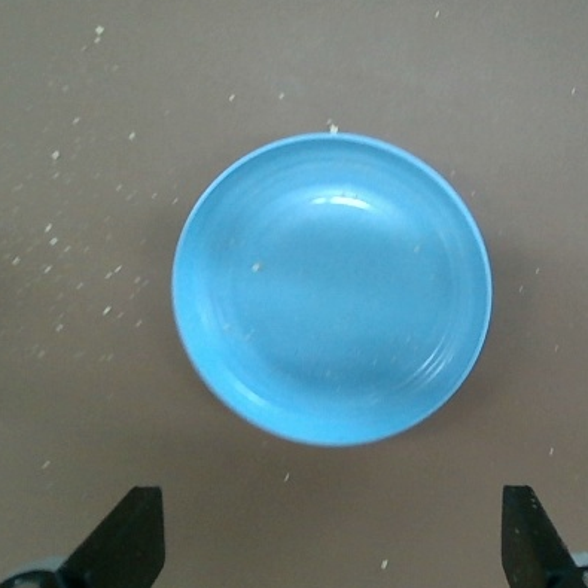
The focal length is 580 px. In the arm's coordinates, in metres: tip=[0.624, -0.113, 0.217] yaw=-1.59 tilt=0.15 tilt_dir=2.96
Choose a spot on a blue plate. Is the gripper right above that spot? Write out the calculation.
Blue plate: at (332, 308)
Where the gripper would land: (363, 298)
Offset right in the picture ≈ -0.021 m
Offset up in the picture ≈ -0.007 m
Picture right, in the arm's axes = (cos(yaw), sin(yaw)) = (cos(-1.59), sin(-1.59)) = (-0.019, -1.000)
Picture up, in the arm's axes = (-sin(yaw), cos(yaw)) = (1.000, -0.019)
Move = offset right · picture right + offset up · picture up = -0.021 · (-0.019, -1.000) + (-0.007) · (1.000, -0.019) = (-0.007, 0.021) m
New position = tip + move = (0.624, -0.113) + (-0.007, 0.021) = (0.617, -0.092) m
Length of the move = √((-0.007)² + 0.021²) = 0.022 m
Lined up (within 0.02 m)? 0.022 ≥ 0.02, so no
